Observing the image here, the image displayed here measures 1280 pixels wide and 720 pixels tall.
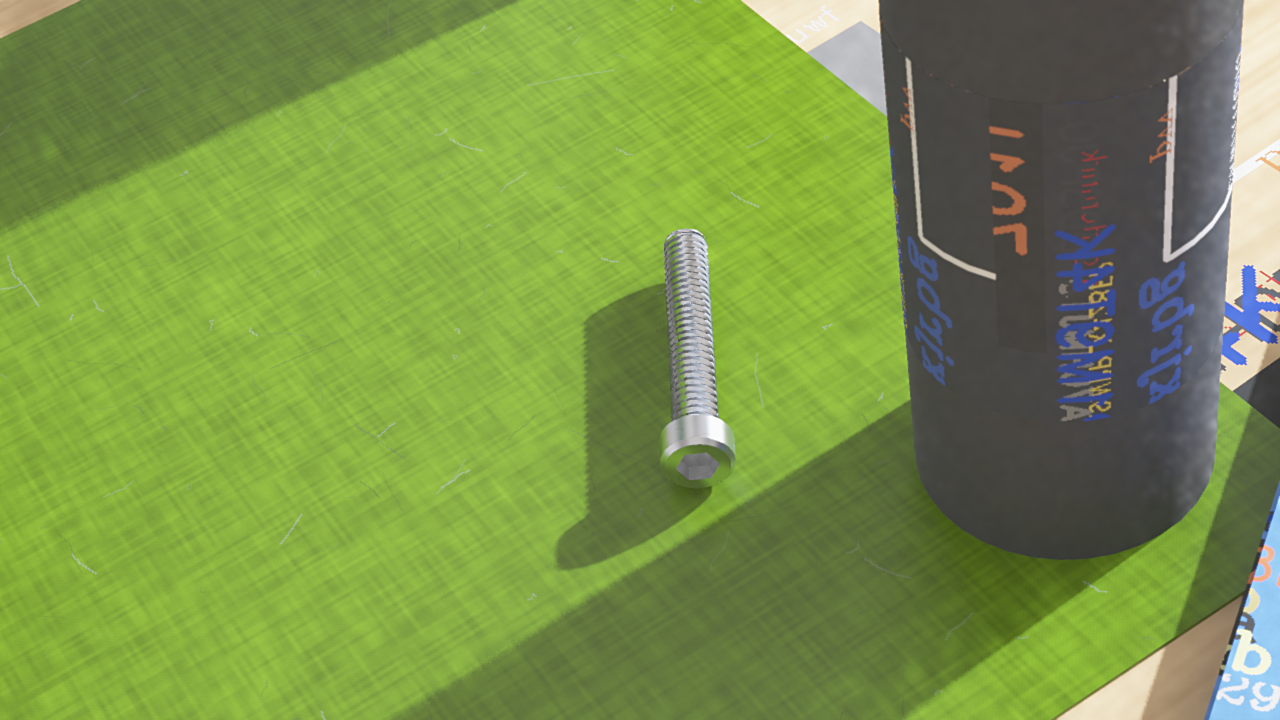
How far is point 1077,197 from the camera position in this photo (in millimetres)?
372

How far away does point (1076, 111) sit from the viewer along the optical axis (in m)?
0.359

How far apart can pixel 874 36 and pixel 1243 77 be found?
0.294 ft

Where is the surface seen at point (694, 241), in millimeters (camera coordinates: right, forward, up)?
(12, 499, 26)

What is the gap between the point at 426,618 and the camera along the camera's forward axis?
1.482 feet

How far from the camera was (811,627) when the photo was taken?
1.434ft

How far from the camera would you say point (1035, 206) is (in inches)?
14.74

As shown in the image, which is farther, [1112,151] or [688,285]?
[688,285]

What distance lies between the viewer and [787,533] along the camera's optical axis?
0.454 m

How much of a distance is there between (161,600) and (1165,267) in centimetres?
21.3

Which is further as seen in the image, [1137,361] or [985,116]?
[1137,361]

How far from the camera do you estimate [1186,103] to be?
0.364 metres

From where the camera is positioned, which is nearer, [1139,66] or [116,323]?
[1139,66]

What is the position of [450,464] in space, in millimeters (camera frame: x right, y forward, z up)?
(-40, 480, -22)

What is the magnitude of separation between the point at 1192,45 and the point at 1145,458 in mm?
94

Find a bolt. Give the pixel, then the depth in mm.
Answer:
(692, 371), 472 mm

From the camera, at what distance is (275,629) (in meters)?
0.455
